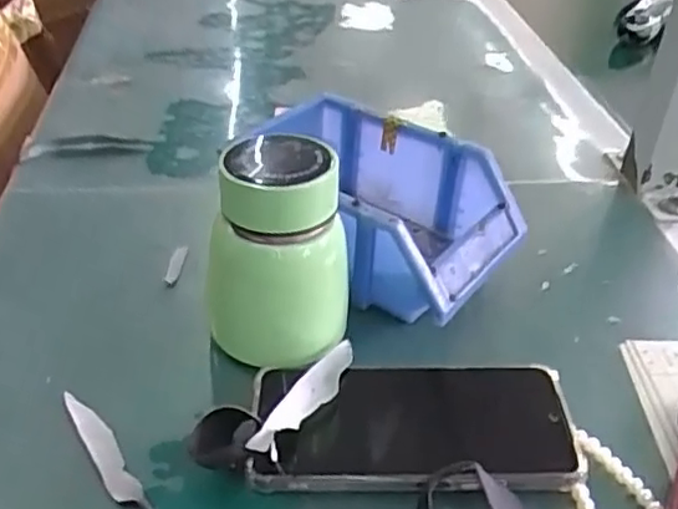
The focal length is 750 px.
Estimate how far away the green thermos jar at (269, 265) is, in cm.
43.2
